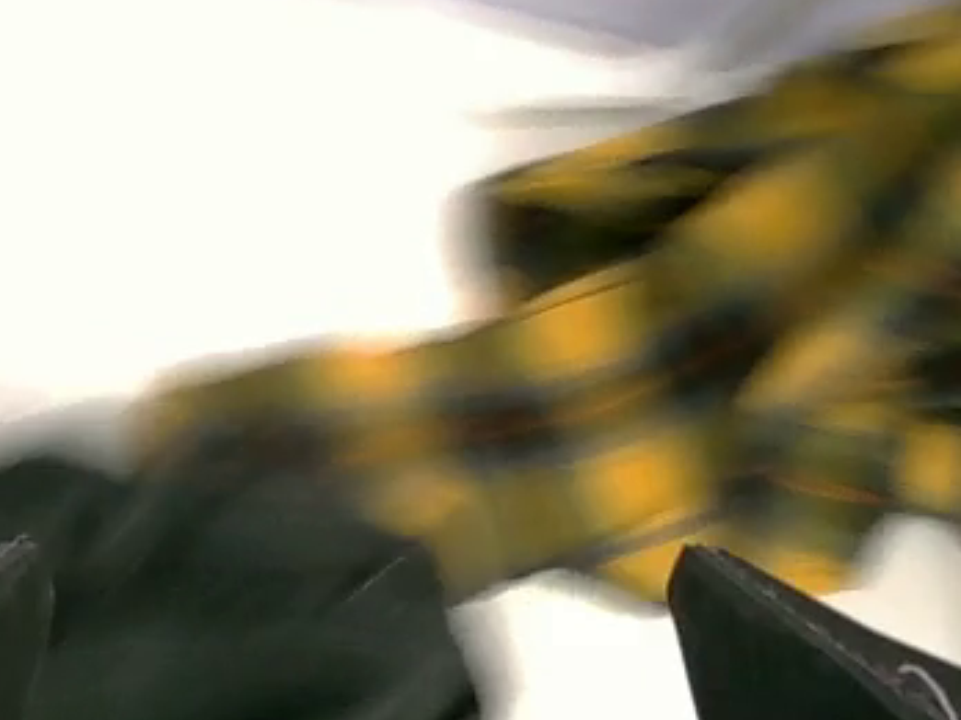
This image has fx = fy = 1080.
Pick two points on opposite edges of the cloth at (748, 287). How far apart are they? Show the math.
Physical span: about 27.4 cm
Opposite edges: (680, 118), (856, 555)
Apparent span = sqrt((856 - 680)^2 + (555 - 118)^2) = 471 px
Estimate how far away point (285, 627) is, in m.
0.310
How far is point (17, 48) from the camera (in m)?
0.554
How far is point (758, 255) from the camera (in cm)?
51.4
